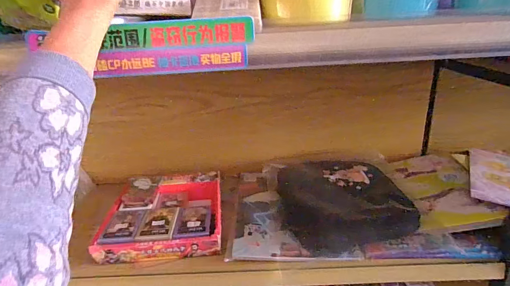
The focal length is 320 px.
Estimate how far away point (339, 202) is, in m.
0.630
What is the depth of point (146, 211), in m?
0.600
